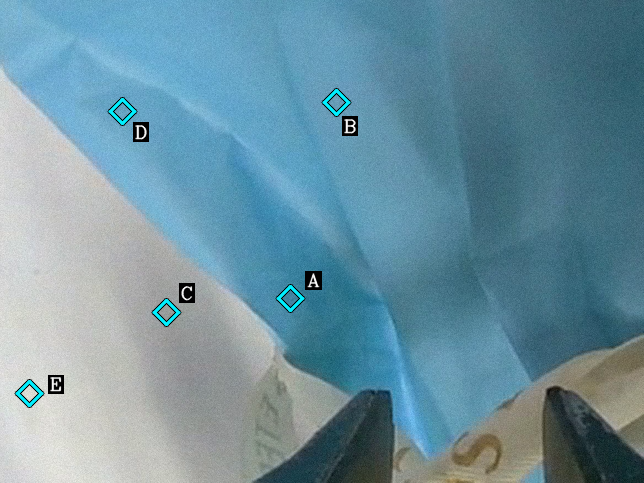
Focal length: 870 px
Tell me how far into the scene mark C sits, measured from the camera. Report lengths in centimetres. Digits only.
37.7
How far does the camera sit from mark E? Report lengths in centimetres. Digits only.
45.9
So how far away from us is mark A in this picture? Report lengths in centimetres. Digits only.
24.8
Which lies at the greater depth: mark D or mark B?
mark D
